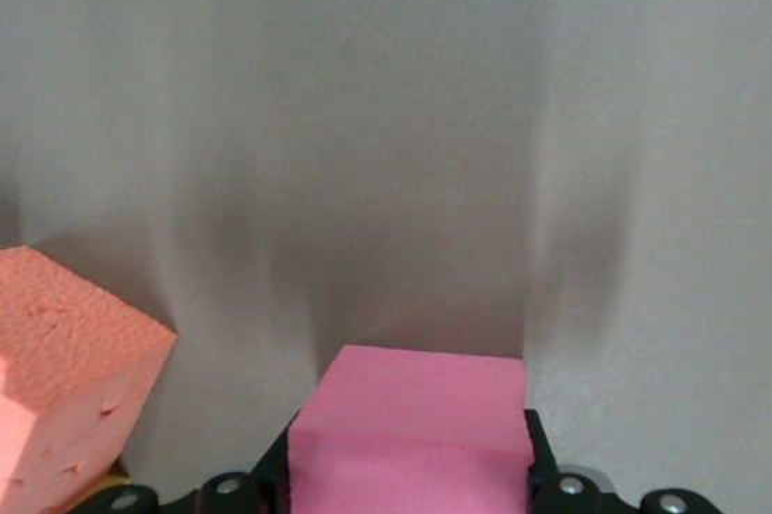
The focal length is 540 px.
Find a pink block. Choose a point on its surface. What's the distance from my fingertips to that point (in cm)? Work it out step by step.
Where the fingertips would meet: at (416, 459), depth ≈ 16.4 cm
Pink block: at (410, 450), depth ≈ 12.2 cm
Forward = object depth − fingertip depth = 12.2 − 16.4 = -4.2 cm
Right of the fingertips ≈ 0.1 cm
Down from the fingertips ≈ -1.8 cm
Distance = √(forward² + right² + down²) = √((-4.2)² + 0.1² + (-1.8)²) = 4.6 cm
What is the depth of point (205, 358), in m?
0.185
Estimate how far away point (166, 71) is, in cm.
16.8
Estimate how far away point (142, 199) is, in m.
0.177
